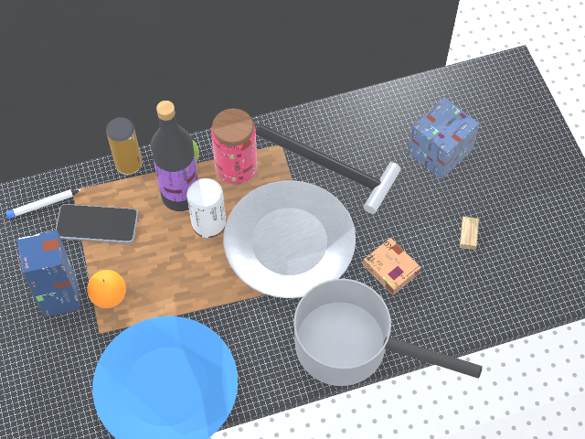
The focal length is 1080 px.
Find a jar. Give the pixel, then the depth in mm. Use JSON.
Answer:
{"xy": [234, 145], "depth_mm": 2007}

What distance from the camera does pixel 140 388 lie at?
193.1 cm

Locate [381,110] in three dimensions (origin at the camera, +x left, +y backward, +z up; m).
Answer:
(-0.182, -2.218, 0.224)

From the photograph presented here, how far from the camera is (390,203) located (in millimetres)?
2115

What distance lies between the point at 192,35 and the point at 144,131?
359mm

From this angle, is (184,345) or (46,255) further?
(184,345)

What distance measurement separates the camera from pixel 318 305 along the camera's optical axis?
200.1 centimetres

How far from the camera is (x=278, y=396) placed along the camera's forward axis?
1.928 metres

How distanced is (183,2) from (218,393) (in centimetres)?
88.3

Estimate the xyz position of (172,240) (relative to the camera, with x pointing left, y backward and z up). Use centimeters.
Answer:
(23.0, -207.2, -4.1)

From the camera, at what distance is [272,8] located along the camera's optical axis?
8.016 ft

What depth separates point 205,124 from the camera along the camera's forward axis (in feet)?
9.056

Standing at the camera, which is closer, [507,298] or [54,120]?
[507,298]

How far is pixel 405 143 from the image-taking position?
7.154 ft

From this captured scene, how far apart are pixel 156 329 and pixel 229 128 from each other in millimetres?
394

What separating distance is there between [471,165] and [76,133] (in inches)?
39.32

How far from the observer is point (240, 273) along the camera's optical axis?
2022 mm

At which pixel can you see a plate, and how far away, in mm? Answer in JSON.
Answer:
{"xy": [289, 238], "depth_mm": 2071}

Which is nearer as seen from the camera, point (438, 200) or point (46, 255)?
point (46, 255)
